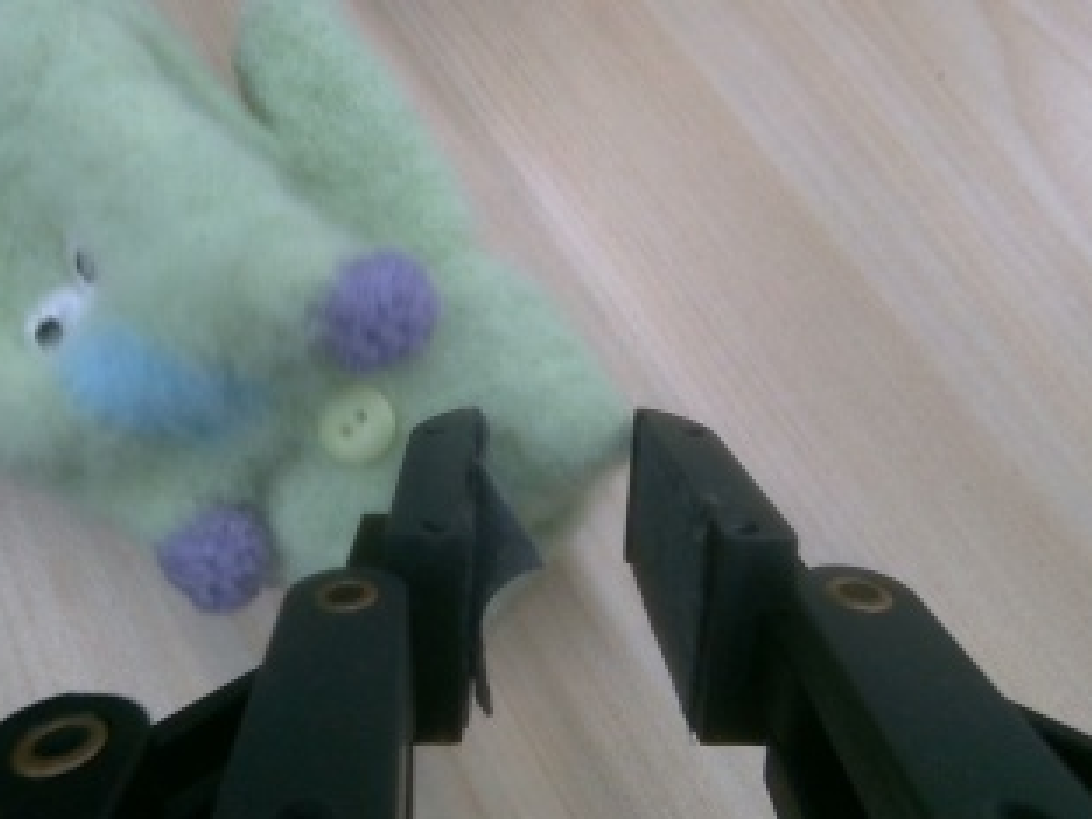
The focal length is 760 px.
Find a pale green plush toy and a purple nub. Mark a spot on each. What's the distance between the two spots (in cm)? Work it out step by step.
Pale green plush toy: at (127, 204), depth ≈ 10.4 cm
Purple nub: at (215, 551), depth ≈ 10.2 cm
Gap across the image ≈ 4.9 cm
Depth gap = 10.4 - 10.2 = 0.2 cm
Straight-line distance = √(gap across the image² + depth gap²) = √(4.9² + 0.2²) = 4.9 cm
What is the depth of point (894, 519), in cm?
14.1
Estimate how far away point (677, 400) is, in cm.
14.8
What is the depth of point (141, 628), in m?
0.137
